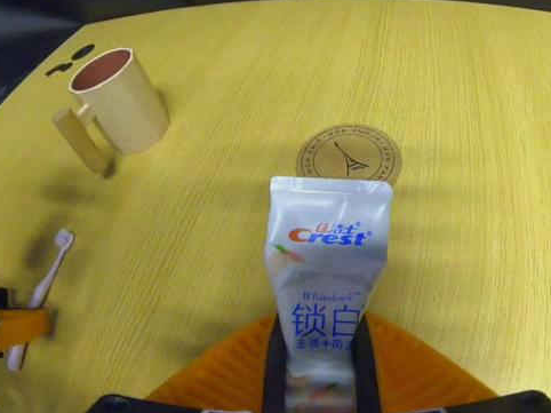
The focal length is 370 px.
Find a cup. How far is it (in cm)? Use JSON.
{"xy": [114, 105], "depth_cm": 31.1}
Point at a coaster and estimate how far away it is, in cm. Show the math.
Position in the image: (350, 153)
Edge pixels: (302, 148), (399, 157)
Span in pixels = sqrt((399 - 302)**2 + (157 - 148)**2) = 97 px
True span ~ 8.6 cm
Depth = focal length * true span / span in pixels = 370 * 8.6 / 97 = 32.8 cm
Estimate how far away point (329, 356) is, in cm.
11.1
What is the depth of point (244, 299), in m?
0.240
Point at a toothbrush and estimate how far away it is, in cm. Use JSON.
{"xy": [41, 292], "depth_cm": 24.6}
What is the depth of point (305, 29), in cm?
48.8
